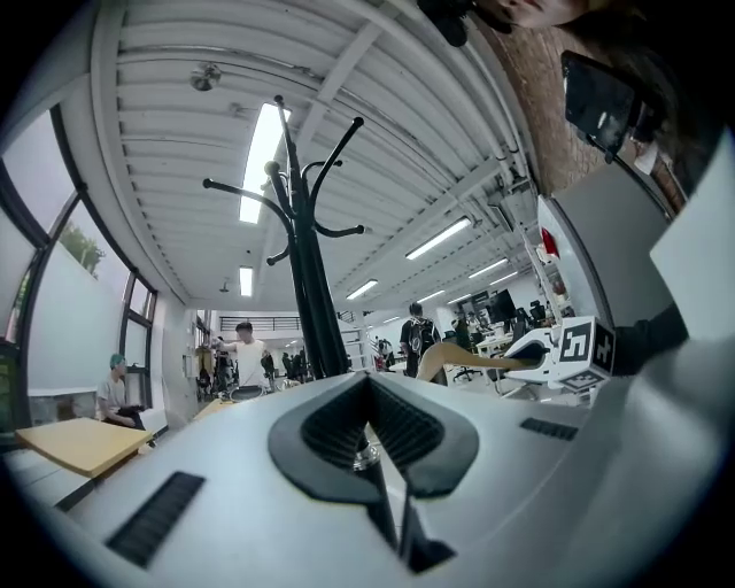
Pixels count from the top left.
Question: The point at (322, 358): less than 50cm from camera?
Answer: Yep.

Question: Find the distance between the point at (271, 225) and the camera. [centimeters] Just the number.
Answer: 185

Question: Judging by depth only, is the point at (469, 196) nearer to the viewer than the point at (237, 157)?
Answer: Nope.

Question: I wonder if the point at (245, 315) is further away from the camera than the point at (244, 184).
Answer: Yep.

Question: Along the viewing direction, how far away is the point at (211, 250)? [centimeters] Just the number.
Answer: 209

